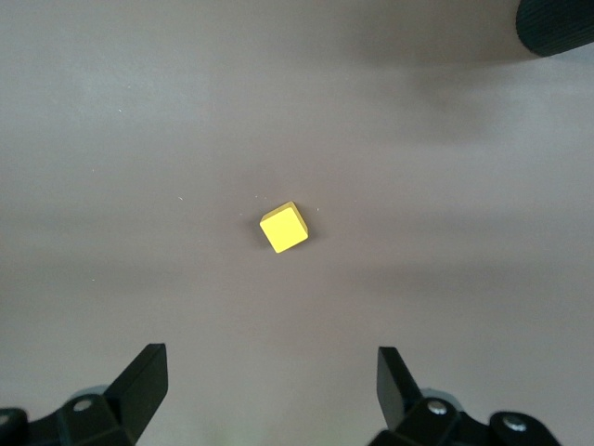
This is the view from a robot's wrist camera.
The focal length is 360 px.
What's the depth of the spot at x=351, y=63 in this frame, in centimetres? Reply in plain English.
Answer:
The spot at x=351, y=63 appears at a camera distance of 47.8 cm.
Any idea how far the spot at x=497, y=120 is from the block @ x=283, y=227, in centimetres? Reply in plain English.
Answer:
The real-world distance between the spot at x=497, y=120 and the block @ x=283, y=227 is approximately 33.0 cm.
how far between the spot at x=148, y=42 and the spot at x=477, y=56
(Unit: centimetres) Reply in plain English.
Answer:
Straight-line distance, the spot at x=148, y=42 to the spot at x=477, y=56: 43.8 cm.
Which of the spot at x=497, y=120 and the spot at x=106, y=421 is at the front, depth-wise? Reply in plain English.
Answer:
Comparing the spot at x=497, y=120 and the spot at x=106, y=421, the smaller distance from the camera belongs to the spot at x=106, y=421.
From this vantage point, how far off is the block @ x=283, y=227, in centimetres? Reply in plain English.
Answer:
The block @ x=283, y=227 has a depth from the camera of 48.0 cm.
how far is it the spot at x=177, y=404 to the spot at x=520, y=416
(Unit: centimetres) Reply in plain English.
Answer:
The distance from the spot at x=177, y=404 to the spot at x=520, y=416 is 63.3 cm.
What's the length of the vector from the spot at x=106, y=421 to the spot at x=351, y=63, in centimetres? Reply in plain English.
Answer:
The segment joining the spot at x=106, y=421 and the spot at x=351, y=63 has a length of 48.0 cm.
